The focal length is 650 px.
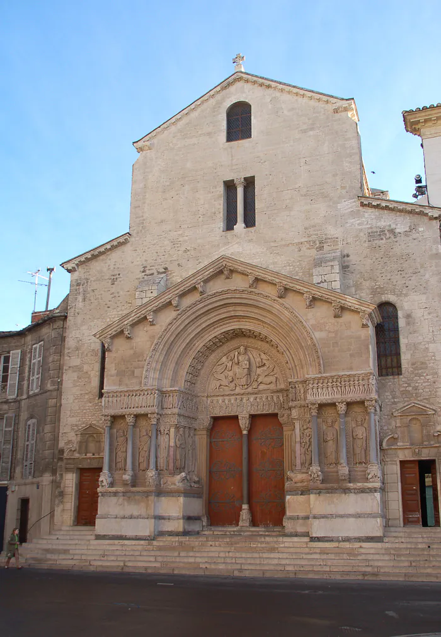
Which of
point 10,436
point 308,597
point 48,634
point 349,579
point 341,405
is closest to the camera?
point 48,634

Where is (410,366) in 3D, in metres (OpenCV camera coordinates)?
(5.26, 1.32, 18.02)

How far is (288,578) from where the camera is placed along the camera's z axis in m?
13.6

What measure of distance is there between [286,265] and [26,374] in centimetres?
1089

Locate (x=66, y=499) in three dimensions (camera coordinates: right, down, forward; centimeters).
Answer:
(-491, 577, 2073)

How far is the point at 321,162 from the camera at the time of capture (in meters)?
21.1

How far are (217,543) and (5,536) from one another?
9691mm

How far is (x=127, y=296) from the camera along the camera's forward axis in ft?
72.8

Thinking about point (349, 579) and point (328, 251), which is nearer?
point (349, 579)

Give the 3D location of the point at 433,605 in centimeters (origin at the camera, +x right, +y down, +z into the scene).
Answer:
(322, 434, 986)

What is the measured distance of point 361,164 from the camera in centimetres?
2072

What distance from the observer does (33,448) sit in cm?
2289

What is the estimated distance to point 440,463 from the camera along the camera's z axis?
17.2m

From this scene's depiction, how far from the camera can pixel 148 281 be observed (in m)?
21.6

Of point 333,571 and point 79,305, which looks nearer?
point 333,571

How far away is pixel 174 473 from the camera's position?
18.1m

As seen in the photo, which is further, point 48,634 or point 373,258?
point 373,258

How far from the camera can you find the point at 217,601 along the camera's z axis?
10.4 m

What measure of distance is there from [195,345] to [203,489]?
13.8 feet

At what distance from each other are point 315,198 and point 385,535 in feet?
34.1

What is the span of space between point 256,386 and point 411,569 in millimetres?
7274

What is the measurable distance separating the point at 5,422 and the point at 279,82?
15742mm

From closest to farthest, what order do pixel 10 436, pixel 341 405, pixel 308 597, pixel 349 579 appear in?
pixel 308 597
pixel 349 579
pixel 341 405
pixel 10 436
